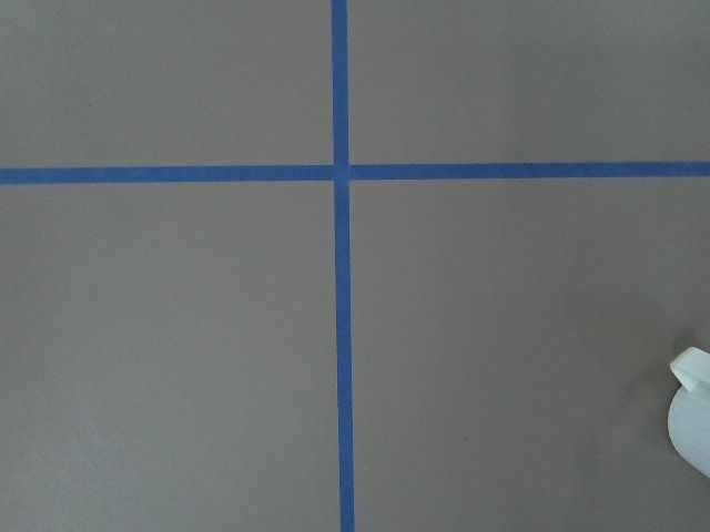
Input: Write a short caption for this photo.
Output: White object beside crossing blue lines
Input: Can you tell if pixel x=152, y=177 is more than 0.1 m away from the camera? Answer yes or no.
Output: Yes
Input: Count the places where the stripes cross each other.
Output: One
Input: the depth at pixel x=422, y=40? (Unit: metres) Use a full sentence.
Output: The z-distance from the camera to pixel x=422, y=40 is 0.331 m.
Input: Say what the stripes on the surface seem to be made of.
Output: Tape
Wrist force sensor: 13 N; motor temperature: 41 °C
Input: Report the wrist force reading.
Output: 13 N
Input: What's the depth of the cup near x=692, y=415 in this frame? (Unit: metres) Use a full sentence.
Output: The cup near x=692, y=415 lies at roughly 0.335 m from the camera.
